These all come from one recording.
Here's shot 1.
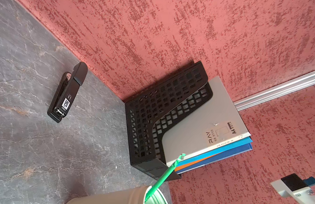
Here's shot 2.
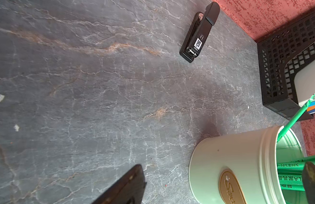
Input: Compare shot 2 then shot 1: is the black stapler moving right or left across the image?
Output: left
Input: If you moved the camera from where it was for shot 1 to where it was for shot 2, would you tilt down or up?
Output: down
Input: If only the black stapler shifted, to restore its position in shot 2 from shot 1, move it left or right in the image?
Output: right
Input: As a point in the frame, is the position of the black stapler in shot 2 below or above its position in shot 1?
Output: above
